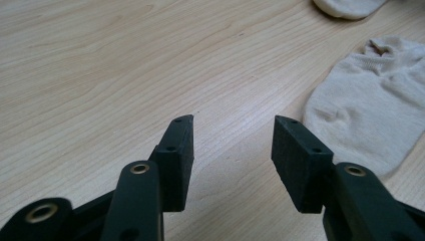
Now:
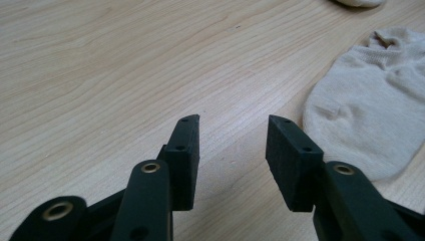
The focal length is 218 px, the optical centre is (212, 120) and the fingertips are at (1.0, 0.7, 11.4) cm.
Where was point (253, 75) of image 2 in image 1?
[255, 80]
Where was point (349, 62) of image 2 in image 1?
[346, 68]
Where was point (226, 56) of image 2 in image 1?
[230, 62]
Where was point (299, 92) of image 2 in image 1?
[299, 96]
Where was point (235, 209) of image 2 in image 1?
[240, 203]
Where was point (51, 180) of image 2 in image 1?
[68, 176]
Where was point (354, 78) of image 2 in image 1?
[351, 83]
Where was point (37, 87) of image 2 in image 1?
[52, 90]
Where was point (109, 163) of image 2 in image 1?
[122, 160]
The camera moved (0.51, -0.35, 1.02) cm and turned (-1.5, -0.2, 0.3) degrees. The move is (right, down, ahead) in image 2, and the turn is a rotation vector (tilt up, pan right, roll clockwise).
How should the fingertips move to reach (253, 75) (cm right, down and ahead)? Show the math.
Match in image 1: (255, 80)
Lens distortion: small
With the camera's turn undone = (255, 80) rotated by (1.5, 0.2, -0.3) degrees = (256, 74)
Parallax in x = 256 - 253 = 3 px, too small to triangulate
Depth ~ 18.6 cm
Right of the camera = (x - centre x) * depth / focal length = (253 - 212) * 18.6 / 218 = 3.5 cm
Down from the camera = (y - centre y) * depth / focal length = (75 - 120) * 18.6 / 218 = -3.8 cm
From the fingertips = (right, down, depth) - fingertips = (3.5, -3.8, 18.6) - (1.0, 0.7, 11.4) = (2.5, -4.5, 7.2) cm
Between the fingers? no
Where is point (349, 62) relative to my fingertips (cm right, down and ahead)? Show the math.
Match in image 1: (346, 68)
Lens distortion: small
With the camera's turn undone = (346, 68) rotated by (1.5, 0.2, -0.3) degrees = (348, 61)
Parallax in x = 348 - 349 = -1 px, too small to triangulate
Depth ~ 19.3 cm
Right of the camera = (x - centre x) * depth / focal length = (349 - 212) * 19.3 / 218 = 12.1 cm
Down from the camera = (y - centre y) * depth / focal length = (62 - 120) * 19.3 / 218 = -5.1 cm
From the fingertips = (right, down, depth) - fingertips = (12.1, -5.1, 19.3) - (1.0, 0.7, 11.4) = (11.1, -5.8, 7.9) cm
Between the fingers? no
